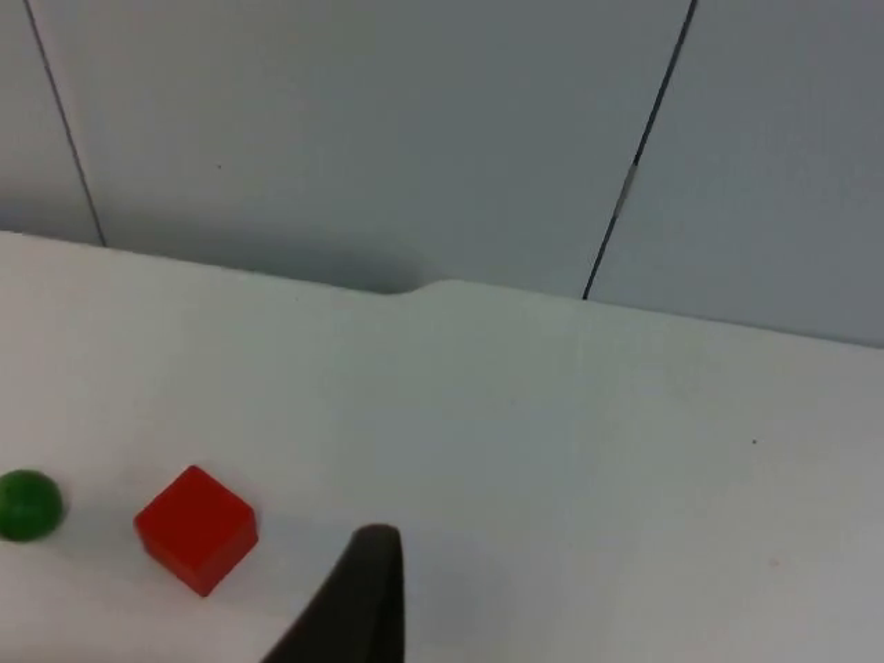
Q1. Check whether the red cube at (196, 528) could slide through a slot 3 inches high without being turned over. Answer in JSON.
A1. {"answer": true}

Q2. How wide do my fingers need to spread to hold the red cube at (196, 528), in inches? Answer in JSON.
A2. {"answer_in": 2.4}

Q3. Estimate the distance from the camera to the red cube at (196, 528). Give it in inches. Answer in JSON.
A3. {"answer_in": 18.9}

